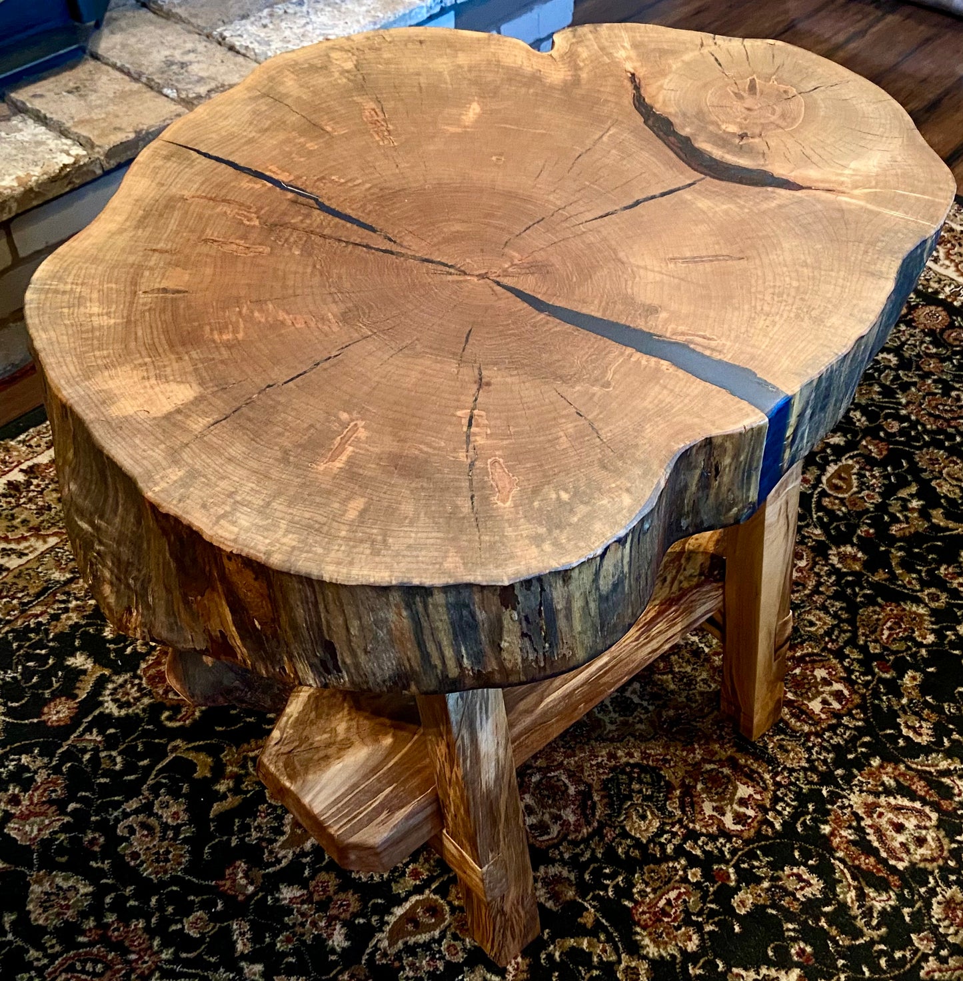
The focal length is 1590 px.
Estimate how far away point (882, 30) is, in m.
3.394
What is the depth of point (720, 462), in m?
1.402
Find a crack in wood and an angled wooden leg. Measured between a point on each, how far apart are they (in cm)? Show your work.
Crack in wood: at (665, 350), depth ≈ 143.9 cm
Angled wooden leg: at (482, 816), depth ≈ 155.8 cm
Offset in the image plane ≈ 47.6 cm
Depth offset = 155.8 − 143.9 = 11.9 cm
Straight-line distance = √(offset in the image plane² + depth offset²) = √(47.6² + 11.9²) = 49.1 cm
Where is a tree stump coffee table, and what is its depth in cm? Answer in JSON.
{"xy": [474, 394], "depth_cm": 140.7}
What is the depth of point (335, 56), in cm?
177.9
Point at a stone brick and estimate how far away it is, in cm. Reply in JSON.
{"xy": [97, 109], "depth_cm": 254.8}
